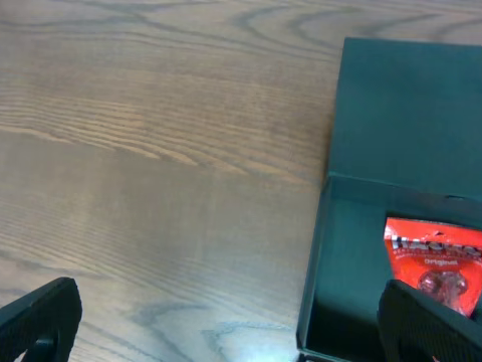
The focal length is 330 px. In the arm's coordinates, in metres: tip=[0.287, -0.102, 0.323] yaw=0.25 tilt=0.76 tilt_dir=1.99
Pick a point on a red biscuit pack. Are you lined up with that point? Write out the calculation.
Red biscuit pack: pixel (441, 252)
Going straight down, the gripper lands at: (265, 283)
Offset right in the image: about 0.194 m
Offset up in the image: about 0.035 m
Image right, in the arm's axes = (cos(yaw), sin(yaw)) = (cos(0.25), sin(0.25)) = (0.969, 0.247)
Image up, in the arm's axes = (-sin(yaw), cos(yaw)) = (-0.247, 0.969)
Move = offset right * image right + offset up * image up = 0.194 * (0.969, 0.247) + 0.035 * (-0.247, 0.969) = (0.179, 0.082) m
Target = tip + move = (0.287, -0.102) + (0.179, 0.082) = (0.466, -0.020) m
Length of the move = sqrt(0.179^2 + 0.082^2) = 0.197 m
Lined up (within 0.02 m)? 0.197 >= 0.02, so no
